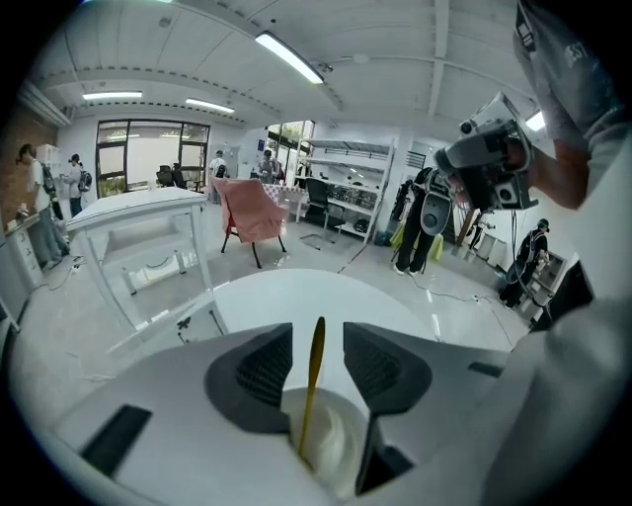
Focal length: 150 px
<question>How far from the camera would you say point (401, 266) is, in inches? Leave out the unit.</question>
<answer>73.9</answer>
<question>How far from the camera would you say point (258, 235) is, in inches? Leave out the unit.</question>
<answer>51.5</answer>
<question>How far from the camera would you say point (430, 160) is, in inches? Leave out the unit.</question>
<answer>231.9</answer>
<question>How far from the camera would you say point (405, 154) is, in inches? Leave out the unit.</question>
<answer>92.4</answer>
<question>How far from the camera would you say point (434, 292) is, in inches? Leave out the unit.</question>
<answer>65.2</answer>
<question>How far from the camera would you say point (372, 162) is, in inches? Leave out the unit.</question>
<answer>227.8</answer>
